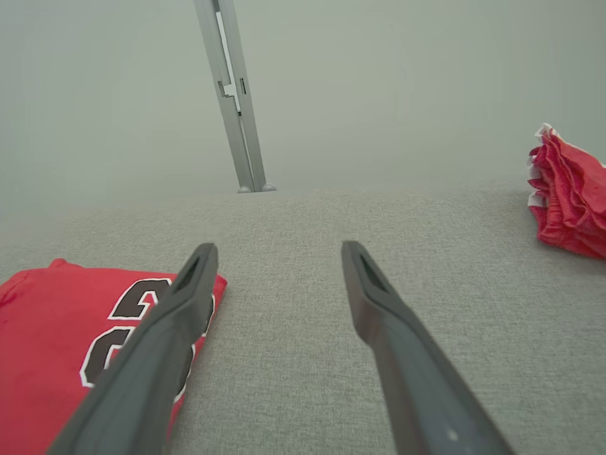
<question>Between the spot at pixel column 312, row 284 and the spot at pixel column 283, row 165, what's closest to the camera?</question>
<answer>Measured from the camera, the closer of the spot at pixel column 312, row 284 and the spot at pixel column 283, row 165 is the spot at pixel column 312, row 284.</answer>
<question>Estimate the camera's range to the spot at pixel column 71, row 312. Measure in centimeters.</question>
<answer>The spot at pixel column 71, row 312 is at a depth of 22.8 centimetres.</answer>
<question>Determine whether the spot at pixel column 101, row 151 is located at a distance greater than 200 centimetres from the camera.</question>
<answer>no</answer>
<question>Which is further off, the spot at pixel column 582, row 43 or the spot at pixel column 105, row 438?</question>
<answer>Between the spot at pixel column 582, row 43 and the spot at pixel column 105, row 438, the object deeper in the scene is the spot at pixel column 582, row 43.</answer>
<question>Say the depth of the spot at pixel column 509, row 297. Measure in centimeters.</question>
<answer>In this image, the depth of the spot at pixel column 509, row 297 is roughly 24.8 centimetres.</answer>
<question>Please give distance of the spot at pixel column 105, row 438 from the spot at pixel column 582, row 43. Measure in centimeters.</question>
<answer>The segment joining the spot at pixel column 105, row 438 and the spot at pixel column 582, row 43 has a length of 89.4 centimetres.</answer>
